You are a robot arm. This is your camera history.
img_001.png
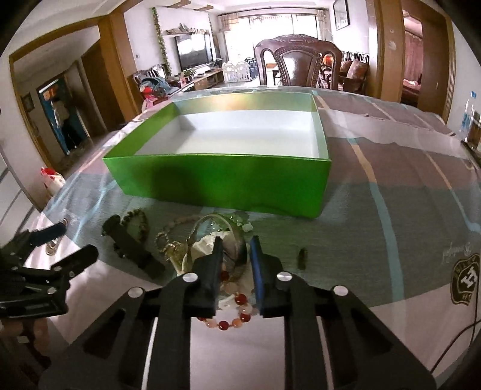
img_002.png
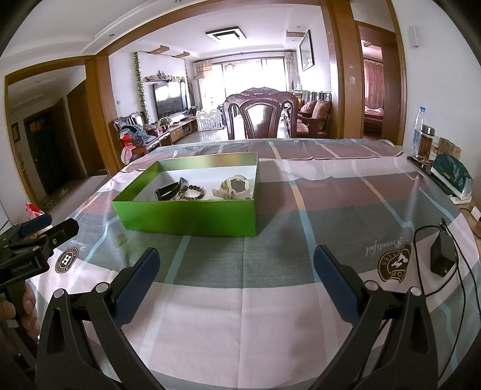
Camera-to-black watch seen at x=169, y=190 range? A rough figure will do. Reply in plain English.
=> 0.44 meters.
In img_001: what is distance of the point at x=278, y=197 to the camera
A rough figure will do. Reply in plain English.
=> I'd estimate 0.17 meters.
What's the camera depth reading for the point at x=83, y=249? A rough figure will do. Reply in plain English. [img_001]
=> Its depth is about 0.11 meters.
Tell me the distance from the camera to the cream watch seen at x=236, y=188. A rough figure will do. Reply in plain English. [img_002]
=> That's 0.40 meters.
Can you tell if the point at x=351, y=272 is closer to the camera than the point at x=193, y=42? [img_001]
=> Yes
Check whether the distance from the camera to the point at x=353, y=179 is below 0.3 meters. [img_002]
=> No
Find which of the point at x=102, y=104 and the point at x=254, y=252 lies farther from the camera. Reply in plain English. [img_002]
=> Looks like the point at x=102, y=104.
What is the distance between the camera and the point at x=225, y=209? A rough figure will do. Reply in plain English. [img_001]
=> 0.21 meters.
